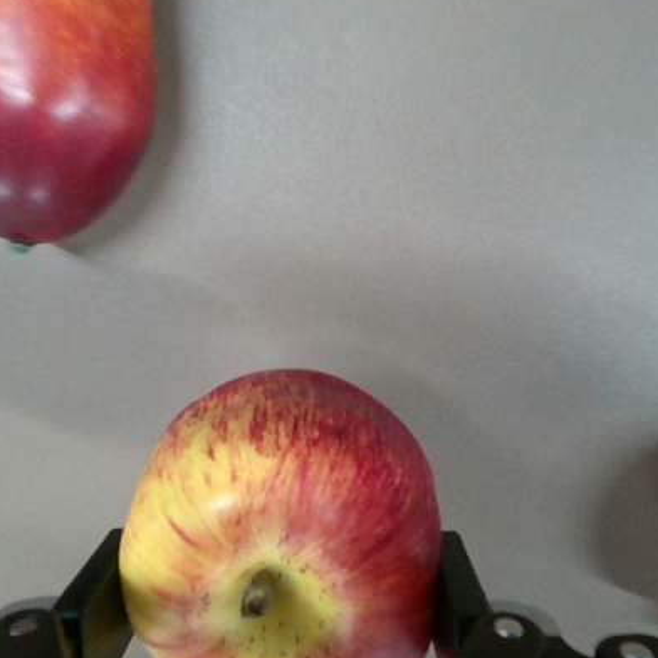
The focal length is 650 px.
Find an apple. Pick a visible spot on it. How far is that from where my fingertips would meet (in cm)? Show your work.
Where the fingertips would meet: at (283, 580), depth ≈ 16.4 cm
Apple: at (282, 532), depth ≈ 12.1 cm
Ahead = object depth − fingertip depth = 12.1 − 16.4 = -4.3 cm
Right of the fingertips ≈ 0.3 cm
Down from the fingertips ≈ -2.5 cm
Distance = √(ahead² + right² + down²) = √((-4.3)² + 0.3² + (-2.5)²) = 5.0 cm
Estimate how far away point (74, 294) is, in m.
0.25
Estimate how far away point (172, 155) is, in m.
0.24
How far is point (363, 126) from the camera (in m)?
0.24
